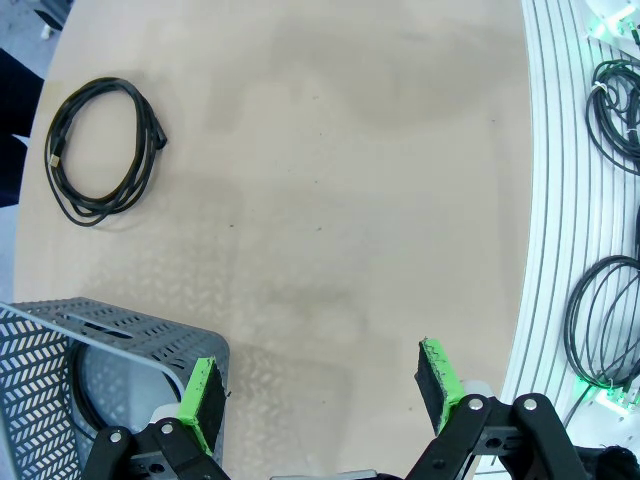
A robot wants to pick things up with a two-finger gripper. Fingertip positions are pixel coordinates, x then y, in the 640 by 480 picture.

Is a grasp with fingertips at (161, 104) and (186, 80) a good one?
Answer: No

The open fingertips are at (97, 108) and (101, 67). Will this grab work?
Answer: Yes

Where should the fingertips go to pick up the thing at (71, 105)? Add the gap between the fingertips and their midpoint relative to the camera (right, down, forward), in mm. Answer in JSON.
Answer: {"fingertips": [[75, 216], [85, 183]], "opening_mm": 39, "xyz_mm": [-265, -49, 339]}

